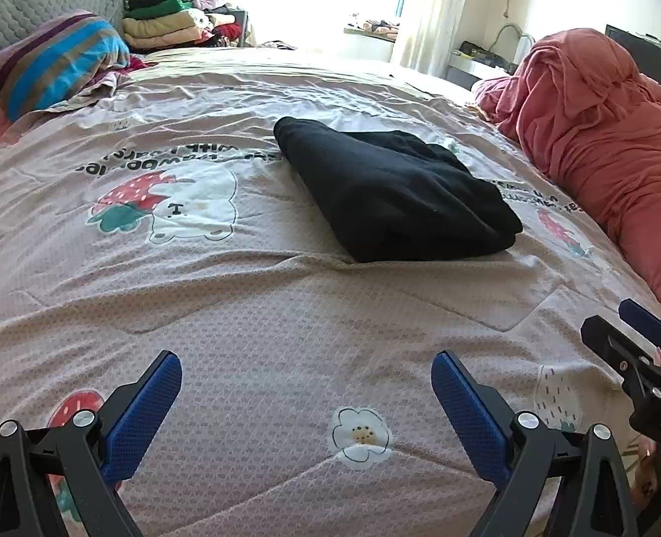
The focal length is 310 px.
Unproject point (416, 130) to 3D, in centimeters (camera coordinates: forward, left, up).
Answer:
(57.0, -17.8, 28.0)

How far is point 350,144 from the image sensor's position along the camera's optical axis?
292 mm

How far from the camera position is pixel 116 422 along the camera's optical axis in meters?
0.06

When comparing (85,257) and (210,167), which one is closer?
(85,257)

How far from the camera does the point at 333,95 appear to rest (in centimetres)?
64.8

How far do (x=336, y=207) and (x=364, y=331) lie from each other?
98 mm

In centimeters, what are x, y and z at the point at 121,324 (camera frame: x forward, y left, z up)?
(15.8, 12.8, -3.5)

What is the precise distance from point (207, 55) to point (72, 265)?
1349mm

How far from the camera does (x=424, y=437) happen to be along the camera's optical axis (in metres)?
0.15

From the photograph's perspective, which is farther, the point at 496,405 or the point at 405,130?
the point at 405,130

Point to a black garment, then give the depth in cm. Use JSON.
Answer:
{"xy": [398, 199], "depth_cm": 22.2}

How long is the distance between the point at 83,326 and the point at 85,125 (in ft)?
1.44

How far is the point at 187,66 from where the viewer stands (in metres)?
0.83

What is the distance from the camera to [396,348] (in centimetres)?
18.9

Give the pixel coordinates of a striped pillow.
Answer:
(54, 61)

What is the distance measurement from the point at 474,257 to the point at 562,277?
0.13 m

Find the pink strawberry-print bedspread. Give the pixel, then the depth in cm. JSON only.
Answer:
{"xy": [255, 332], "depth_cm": 17.9}

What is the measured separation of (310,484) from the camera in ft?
0.40

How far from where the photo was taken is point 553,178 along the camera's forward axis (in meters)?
0.61

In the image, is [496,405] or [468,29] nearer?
[496,405]
